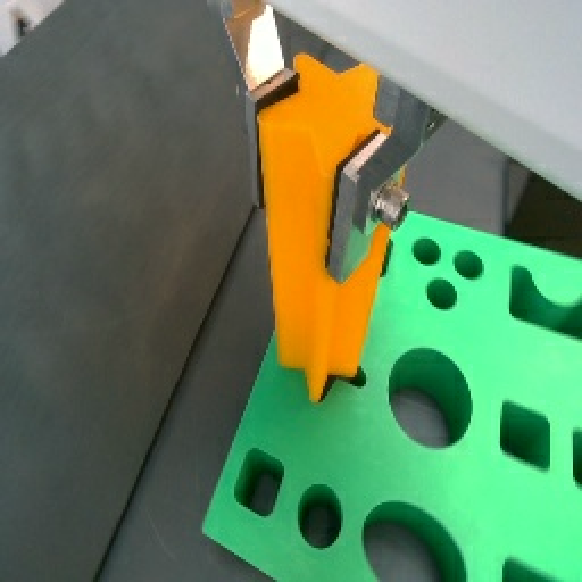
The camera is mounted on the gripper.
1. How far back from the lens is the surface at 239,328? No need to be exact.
Approximately 0.32 m.
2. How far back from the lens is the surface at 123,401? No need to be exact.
Approximately 0.27 m.
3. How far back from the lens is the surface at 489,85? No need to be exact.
Approximately 0.06 m.
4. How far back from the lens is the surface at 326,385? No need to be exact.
Approximately 0.24 m.
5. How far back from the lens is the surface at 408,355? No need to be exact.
Approximately 0.25 m.
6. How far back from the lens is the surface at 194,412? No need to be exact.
Approximately 0.29 m.
